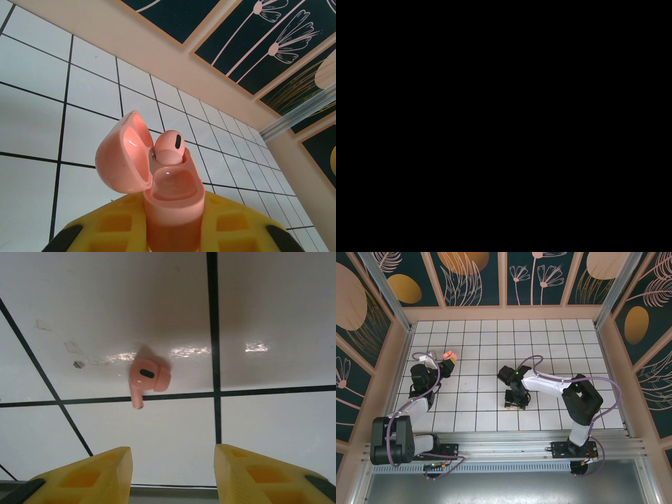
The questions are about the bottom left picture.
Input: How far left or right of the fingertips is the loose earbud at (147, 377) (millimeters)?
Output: 12 millimeters to the left, roughly.
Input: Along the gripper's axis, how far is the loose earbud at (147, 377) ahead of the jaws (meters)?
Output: 0.024 meters.
